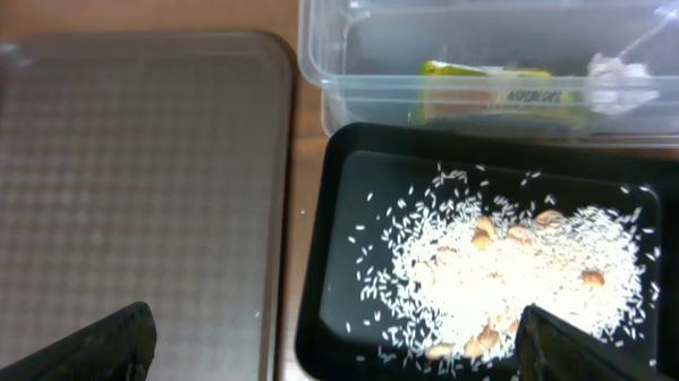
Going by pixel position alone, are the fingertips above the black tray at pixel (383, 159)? No.
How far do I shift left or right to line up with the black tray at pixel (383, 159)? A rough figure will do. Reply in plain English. For the black tray at pixel (383, 159): 4 cm to the right.
